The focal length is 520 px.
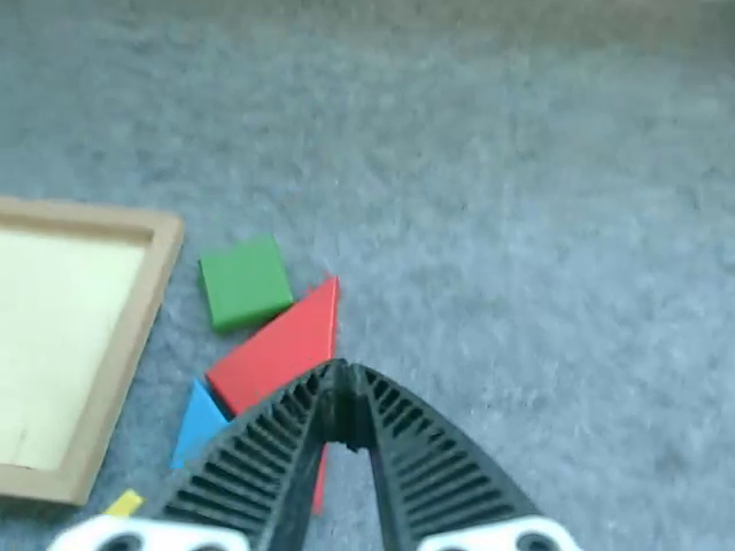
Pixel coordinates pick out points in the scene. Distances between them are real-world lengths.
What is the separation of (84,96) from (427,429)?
28.3 centimetres

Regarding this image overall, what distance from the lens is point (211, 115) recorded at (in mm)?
287

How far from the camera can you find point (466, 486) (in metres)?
0.087

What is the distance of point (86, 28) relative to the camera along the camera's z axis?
320 millimetres

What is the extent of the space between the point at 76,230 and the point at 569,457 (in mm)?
231

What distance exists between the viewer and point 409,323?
9.01 inches

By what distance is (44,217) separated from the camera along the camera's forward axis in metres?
0.230

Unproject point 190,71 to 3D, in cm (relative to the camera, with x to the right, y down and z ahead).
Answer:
(-11.2, -12.0, 30.5)

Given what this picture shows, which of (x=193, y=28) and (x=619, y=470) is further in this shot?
(x=193, y=28)

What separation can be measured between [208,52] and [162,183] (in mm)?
107

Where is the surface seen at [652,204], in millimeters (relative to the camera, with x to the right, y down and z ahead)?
(146, -38, 279)

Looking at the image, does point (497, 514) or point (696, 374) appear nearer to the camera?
point (497, 514)

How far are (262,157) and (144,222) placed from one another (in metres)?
0.071

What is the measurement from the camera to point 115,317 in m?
0.216

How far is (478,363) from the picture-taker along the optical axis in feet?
0.730

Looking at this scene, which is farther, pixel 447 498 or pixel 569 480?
pixel 569 480

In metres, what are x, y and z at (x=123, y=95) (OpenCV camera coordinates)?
(-0.143, -0.100, 0.289)

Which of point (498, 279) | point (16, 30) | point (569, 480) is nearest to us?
point (569, 480)

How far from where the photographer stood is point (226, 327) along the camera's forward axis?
0.709 feet

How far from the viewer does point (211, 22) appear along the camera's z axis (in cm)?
33.3

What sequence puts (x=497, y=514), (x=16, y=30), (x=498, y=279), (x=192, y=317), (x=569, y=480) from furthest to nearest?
(x=16, y=30), (x=498, y=279), (x=192, y=317), (x=569, y=480), (x=497, y=514)

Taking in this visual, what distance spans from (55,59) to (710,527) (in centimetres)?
39.8

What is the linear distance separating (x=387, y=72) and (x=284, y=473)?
0.925 feet
